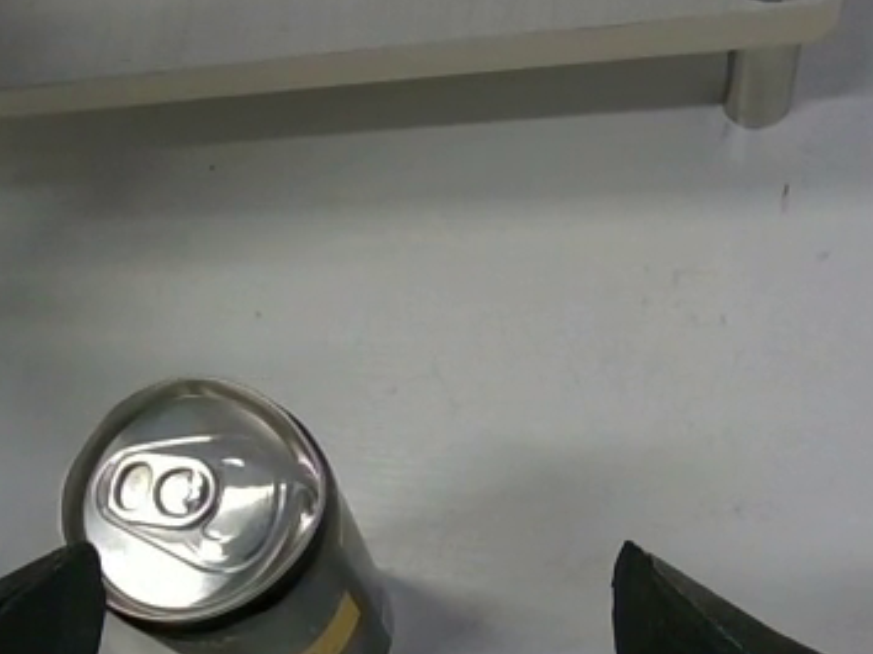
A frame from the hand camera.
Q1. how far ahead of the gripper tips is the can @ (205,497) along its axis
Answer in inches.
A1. Close to 1.5 in.

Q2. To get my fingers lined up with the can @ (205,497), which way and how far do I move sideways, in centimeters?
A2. Something like 3.2 cm to the left.

